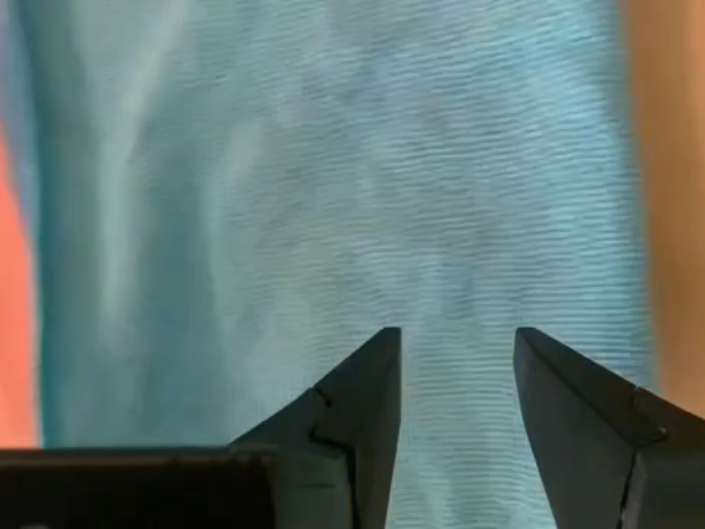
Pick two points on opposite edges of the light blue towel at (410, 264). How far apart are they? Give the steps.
True span ≈ 19.6 cm
Opposite edges: (43, 264), (644, 264)
Apparent span = 644 − 43 = 601 px
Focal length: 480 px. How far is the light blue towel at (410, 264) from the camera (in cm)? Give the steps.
Depth = focal length × true span / apparent span = 480 × 19.6 / 601 = 15.7 cm
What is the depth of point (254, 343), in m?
0.153
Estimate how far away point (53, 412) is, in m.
0.170
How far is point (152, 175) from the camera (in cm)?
15.4
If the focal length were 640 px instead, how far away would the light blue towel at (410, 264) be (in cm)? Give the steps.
Depth = focal length × true span / apparent span = 640 × 19.6 / 601 = 20.9 cm
